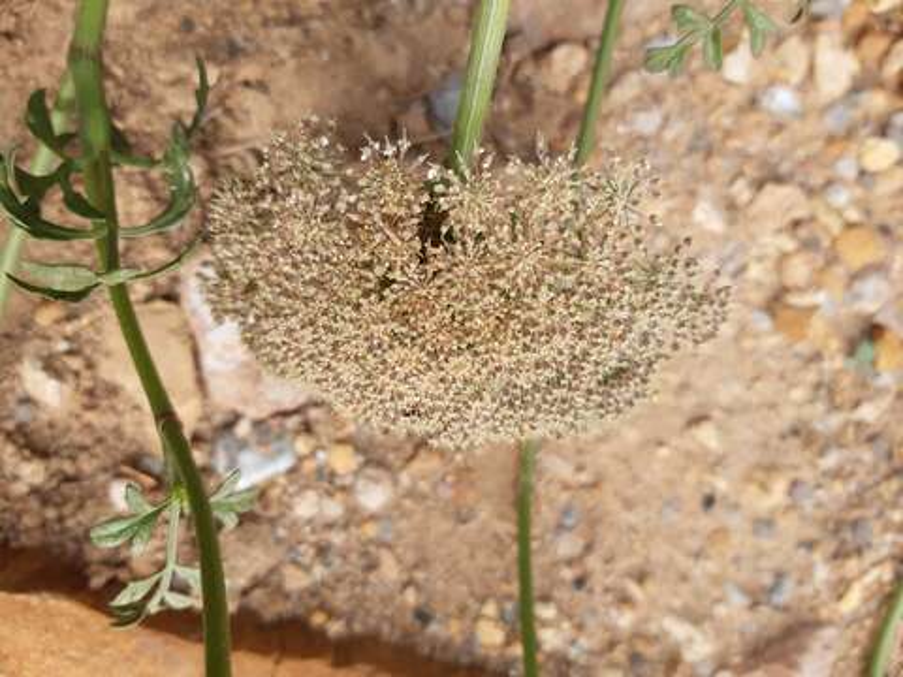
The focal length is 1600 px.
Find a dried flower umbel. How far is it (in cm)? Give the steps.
Location: (452, 292)
Endpoints: (215, 251), (715, 326)
Size in pixels = √((715 - 215)² + (326 - 251)²) = 506 px
Actual size ≈ 10.8 cm
Distance = focal length × actual size / size in pixels = 1600 × 10.8 / 506 = 34.2 cm
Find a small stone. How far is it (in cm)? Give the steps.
Location: (834, 66)
Endpoints: (830, 32), (836, 98)
Size in pixels = √((836 - 830)² + (98 - 32)²) = 66 px
Actual size ≈ 1.8 cm
Distance = focal length × actual size / size in pixels = 1600 × 1.8 / 66 = 43.6 cm
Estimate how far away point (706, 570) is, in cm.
44.2
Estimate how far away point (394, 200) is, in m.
0.33
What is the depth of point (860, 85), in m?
0.43
